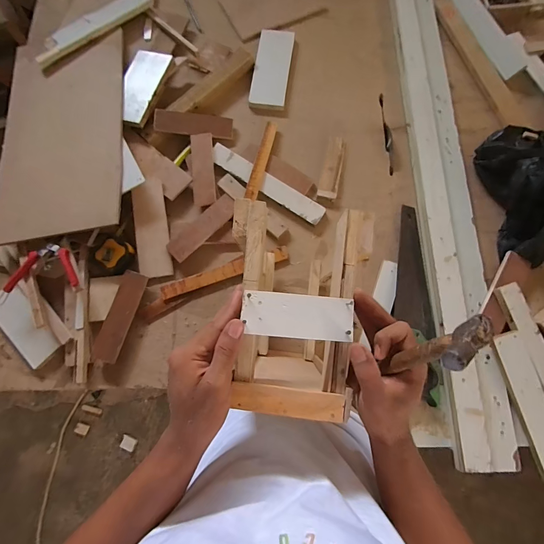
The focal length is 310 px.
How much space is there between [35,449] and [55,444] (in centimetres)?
8.4

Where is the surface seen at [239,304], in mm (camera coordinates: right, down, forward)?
(-34, 34, 329)

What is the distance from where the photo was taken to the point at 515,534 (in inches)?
45.69

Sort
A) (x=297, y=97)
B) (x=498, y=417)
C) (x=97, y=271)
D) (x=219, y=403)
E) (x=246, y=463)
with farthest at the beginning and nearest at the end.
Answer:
1. (x=297, y=97)
2. (x=97, y=271)
3. (x=498, y=417)
4. (x=246, y=463)
5. (x=219, y=403)

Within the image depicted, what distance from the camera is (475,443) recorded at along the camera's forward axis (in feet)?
1.97

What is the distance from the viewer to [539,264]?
72.2 centimetres

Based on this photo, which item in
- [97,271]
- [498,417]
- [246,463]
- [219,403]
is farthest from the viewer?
[97,271]

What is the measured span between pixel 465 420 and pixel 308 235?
49.7cm

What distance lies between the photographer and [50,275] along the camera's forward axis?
72.8 cm

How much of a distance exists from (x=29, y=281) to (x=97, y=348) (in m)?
0.21

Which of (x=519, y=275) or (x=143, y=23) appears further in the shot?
(x=143, y=23)

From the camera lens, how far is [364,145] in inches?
32.54

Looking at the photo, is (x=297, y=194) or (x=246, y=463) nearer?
(x=246, y=463)

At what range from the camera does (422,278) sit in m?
0.72

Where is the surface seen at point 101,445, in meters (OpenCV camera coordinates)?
(-0.730, 0.743, 1.344)

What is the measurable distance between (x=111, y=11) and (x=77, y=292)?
77.7cm

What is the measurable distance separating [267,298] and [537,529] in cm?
158.9

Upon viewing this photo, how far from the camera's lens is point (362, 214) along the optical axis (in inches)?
14.24

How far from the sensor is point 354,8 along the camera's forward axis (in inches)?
36.89

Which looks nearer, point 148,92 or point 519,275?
point 519,275

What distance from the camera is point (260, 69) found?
0.85m

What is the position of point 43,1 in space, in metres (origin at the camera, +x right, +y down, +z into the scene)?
(-0.668, -0.793, 0.920)

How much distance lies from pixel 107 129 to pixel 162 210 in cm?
23.1
